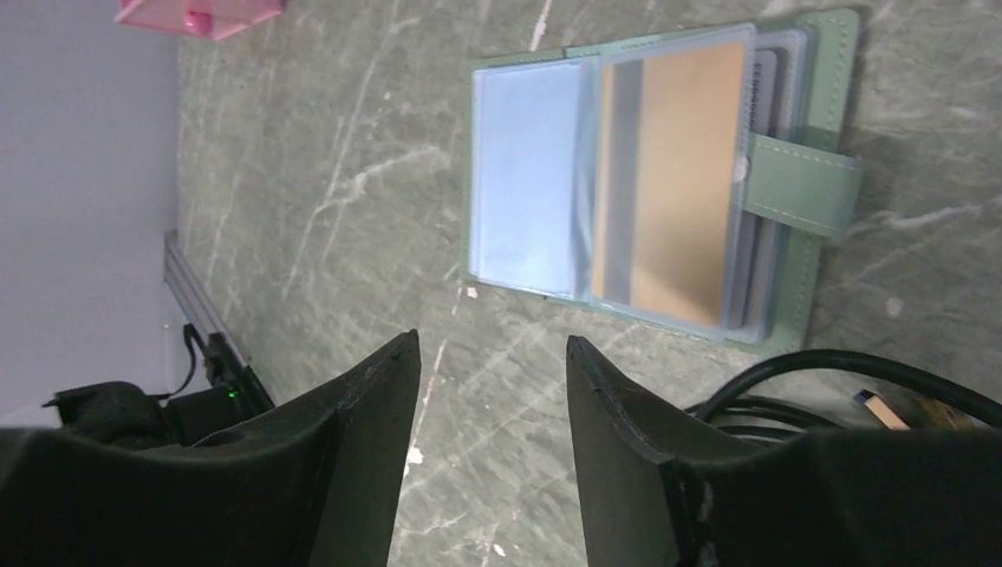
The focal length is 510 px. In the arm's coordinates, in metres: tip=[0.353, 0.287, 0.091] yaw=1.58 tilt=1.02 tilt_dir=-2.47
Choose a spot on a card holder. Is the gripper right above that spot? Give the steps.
Card holder: at (624, 171)
Going straight down, the gripper lands at: (610, 316)
Error right in the picture ≈ 0.005 m
Error up in the picture ≈ 0.052 m
Picture right, in the arm's axes = (cos(yaw), sin(yaw)) = (cos(1.58), sin(1.58)) = (-0.009, 1.000)
Picture up, in the arm's axes = (-sin(yaw), cos(yaw)) = (-1.000, -0.009)
Move = error right × picture right + error up × picture up = 0.005 × (-0.009, 1.000) + 0.052 × (-1.000, -0.009) = (-0.052, 0.005) m
Goal = tip + move = (0.353, 0.287) + (-0.052, 0.005) = (0.301, 0.292) m
Length of the move = √((-0.052)² + 0.005²) = 0.052 m
Lined up (within 0.02 m)? 0.052 ≥ 0.02, so no
